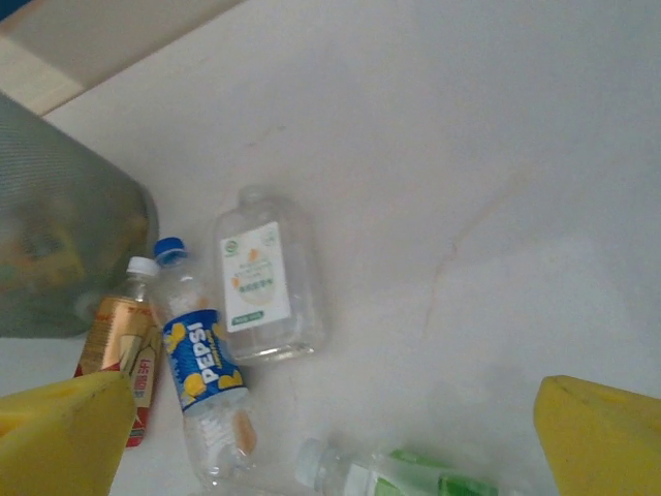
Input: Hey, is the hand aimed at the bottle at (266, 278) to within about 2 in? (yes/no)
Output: no
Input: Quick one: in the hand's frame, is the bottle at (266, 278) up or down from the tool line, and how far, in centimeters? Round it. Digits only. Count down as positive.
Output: 11
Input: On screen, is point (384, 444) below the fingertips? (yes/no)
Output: yes
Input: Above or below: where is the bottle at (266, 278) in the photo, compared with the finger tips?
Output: above
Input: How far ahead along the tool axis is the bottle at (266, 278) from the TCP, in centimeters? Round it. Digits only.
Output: 23
